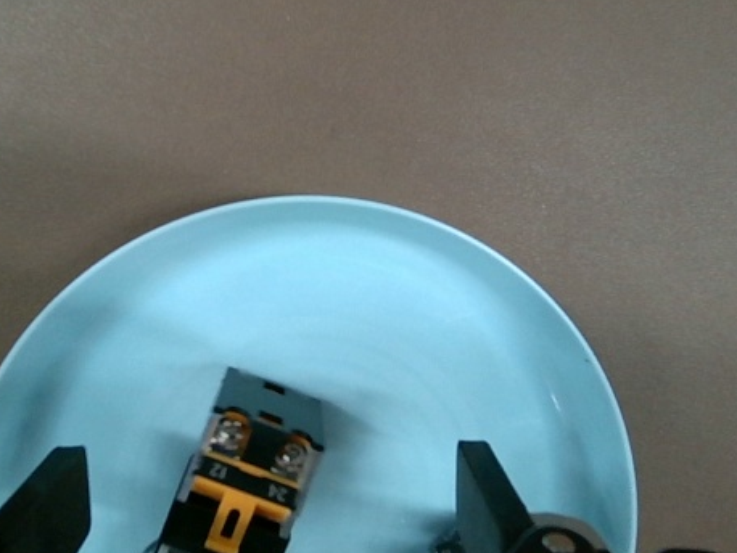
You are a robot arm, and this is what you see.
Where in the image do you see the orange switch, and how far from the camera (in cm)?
(245, 497), 15 centimetres
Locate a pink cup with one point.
No pink cup in view, so I can't say.
